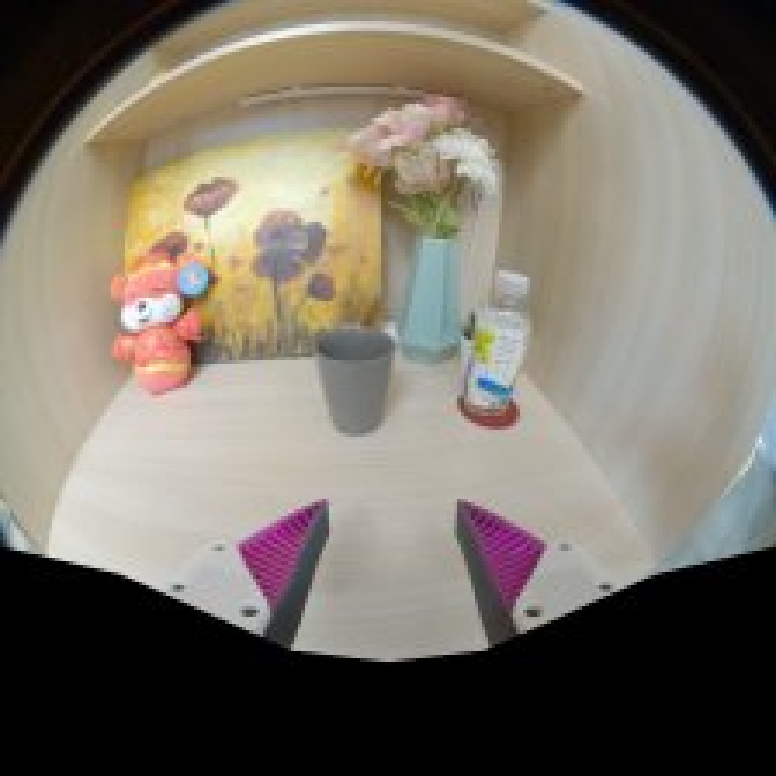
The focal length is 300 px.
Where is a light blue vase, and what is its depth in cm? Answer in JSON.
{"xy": [431, 323], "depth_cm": 43.4}
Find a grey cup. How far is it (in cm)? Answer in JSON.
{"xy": [368, 372], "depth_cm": 28.9}
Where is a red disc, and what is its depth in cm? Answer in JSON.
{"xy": [490, 420], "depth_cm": 37.5}
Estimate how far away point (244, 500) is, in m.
0.261
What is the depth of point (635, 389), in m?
0.249
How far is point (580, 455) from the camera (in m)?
0.327
